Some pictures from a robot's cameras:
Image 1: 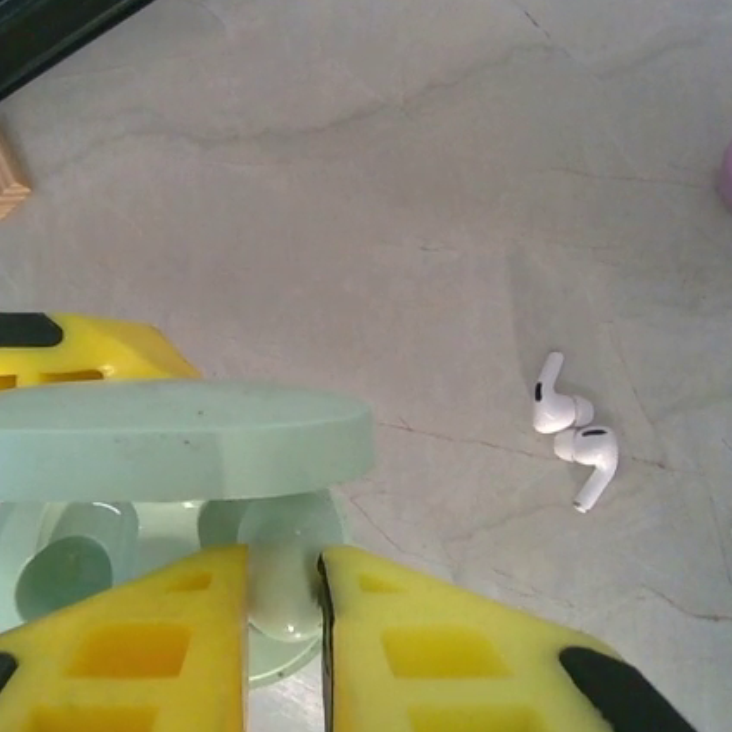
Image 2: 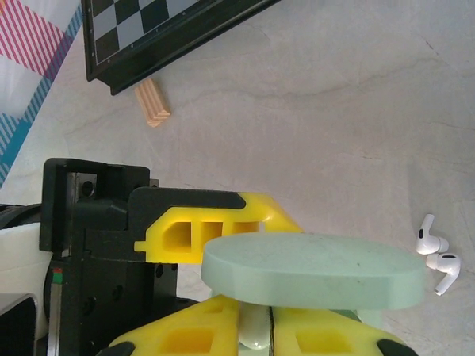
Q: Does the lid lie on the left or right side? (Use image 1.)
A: Left.
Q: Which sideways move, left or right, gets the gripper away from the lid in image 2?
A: Left.
